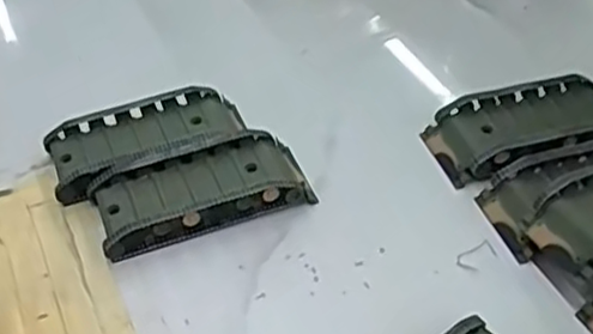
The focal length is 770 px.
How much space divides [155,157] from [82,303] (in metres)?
0.080

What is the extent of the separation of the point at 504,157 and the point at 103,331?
0.196m

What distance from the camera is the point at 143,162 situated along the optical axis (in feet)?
1.198

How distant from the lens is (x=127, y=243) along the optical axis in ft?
1.107

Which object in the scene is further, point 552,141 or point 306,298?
point 552,141

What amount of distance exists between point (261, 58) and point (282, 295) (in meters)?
0.276

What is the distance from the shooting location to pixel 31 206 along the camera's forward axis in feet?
1.206

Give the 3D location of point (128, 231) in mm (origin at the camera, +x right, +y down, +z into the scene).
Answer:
(-73, 28, 335)

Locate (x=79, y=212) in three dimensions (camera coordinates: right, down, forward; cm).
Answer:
(-10.3, 2.2, 36.6)

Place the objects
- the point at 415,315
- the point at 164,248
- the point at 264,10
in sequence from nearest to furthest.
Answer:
the point at 415,315 → the point at 164,248 → the point at 264,10

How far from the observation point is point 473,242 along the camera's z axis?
0.342m

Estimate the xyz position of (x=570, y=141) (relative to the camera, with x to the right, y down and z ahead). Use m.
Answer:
(0.131, -0.012, 0.367)

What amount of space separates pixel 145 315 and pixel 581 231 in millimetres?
181

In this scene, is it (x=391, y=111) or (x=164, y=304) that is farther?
(x=391, y=111)

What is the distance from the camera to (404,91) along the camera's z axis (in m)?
0.594

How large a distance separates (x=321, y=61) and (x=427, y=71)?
8.1 cm

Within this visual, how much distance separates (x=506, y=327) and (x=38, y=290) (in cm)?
19.2

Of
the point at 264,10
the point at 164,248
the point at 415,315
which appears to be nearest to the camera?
the point at 415,315

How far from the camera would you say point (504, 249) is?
34.1 cm

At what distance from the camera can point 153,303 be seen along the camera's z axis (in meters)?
0.325

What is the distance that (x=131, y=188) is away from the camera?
361 millimetres

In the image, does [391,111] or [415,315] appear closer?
[415,315]

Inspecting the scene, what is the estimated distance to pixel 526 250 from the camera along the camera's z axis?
334mm
